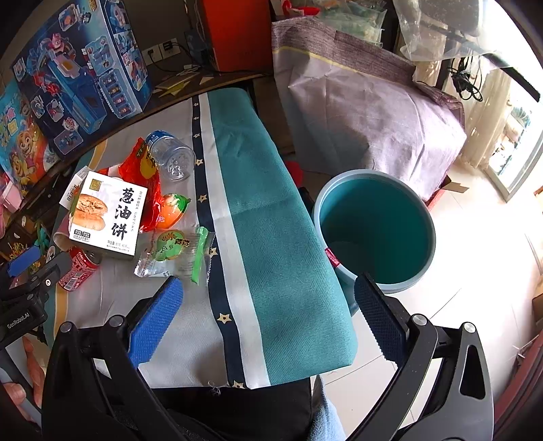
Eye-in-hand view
Q: Looking at this photo, what's the depth of the point at (277, 68), in meters? Answer in a sentence.
A: Measured from the camera, the point at (277, 68) is 0.491m away.
Q: depth check: the point at (247, 262) beyond the point at (410, 260)?
A: Nope.
Q: Depth to the point at (186, 161), please. Answer in meters. Answer in a sentence.
A: From where the picture was taken, the point at (186, 161) is about 0.321m away.
Q: How much distance lies between the point at (359, 106) and the point at (321, 148), point to point, in meters? Answer in a sentence.
A: The actual distance between the point at (359, 106) and the point at (321, 148) is close to 0.152m.
Q: Which is closer to where the photo was taken from, the point at (203, 200) or the point at (321, 148)? Answer in a sentence.
A: Looking at the point at (203, 200) and the point at (321, 148), the camera sits closer to the point at (203, 200).
Q: Estimate the true distance between the point at (186, 161) and the point at (247, 262). Answer in meters. Answer in a sentence.
A: The vector from the point at (186, 161) to the point at (247, 262) has a length of 0.199m.
Q: Can you tell how far the point at (359, 106) is from the camera, in meters? Answer in a sentence.
A: From the lens, the point at (359, 106) is about 0.415m away.
Q: The point at (410, 260) is how far from the point at (277, 68), in meters? Answer in a sentence.
A: Measured point to point, the point at (277, 68) and the point at (410, 260) are 0.596m apart.
